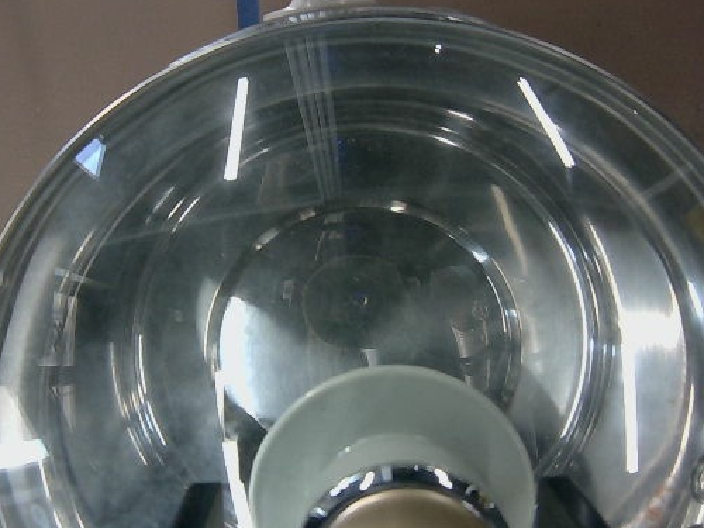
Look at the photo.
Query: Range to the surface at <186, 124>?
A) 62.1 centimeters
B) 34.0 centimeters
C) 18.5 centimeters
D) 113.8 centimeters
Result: C) 18.5 centimeters
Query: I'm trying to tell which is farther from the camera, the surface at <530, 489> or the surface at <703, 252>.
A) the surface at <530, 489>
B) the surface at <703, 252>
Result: B) the surface at <703, 252>
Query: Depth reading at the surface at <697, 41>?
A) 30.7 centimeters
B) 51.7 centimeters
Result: A) 30.7 centimeters
